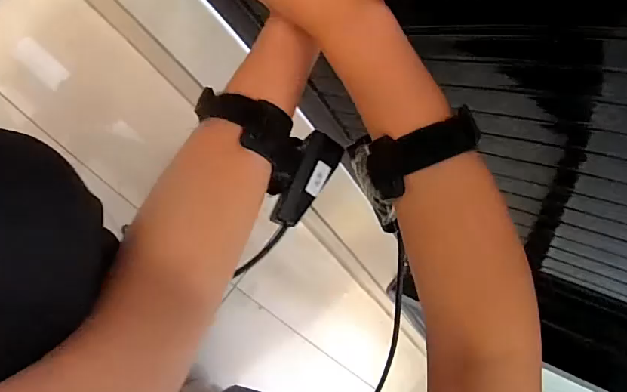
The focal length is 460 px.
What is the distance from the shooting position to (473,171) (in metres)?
0.247

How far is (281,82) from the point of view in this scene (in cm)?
30.3

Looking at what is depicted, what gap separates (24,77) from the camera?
423mm

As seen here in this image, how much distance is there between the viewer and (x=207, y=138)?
27.6 cm

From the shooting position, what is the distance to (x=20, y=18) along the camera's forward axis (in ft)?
1.330

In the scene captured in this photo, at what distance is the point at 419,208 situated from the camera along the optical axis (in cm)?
25.5
